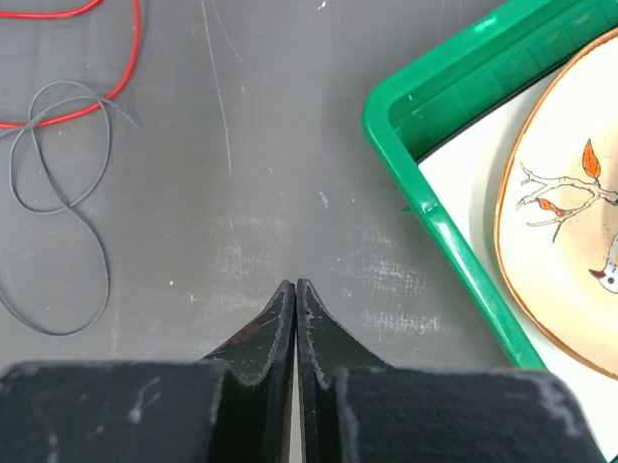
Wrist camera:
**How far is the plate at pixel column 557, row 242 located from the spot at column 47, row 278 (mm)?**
315

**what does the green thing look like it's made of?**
shiny plastic

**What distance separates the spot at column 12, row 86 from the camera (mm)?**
245

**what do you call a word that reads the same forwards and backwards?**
it's called a palindrome, like "level".

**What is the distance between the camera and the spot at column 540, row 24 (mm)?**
230

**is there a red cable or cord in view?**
yes, there's a red one in the top left.

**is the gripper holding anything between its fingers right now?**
no, the fingers are closed with nothing between them.

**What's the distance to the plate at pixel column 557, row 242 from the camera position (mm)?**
226

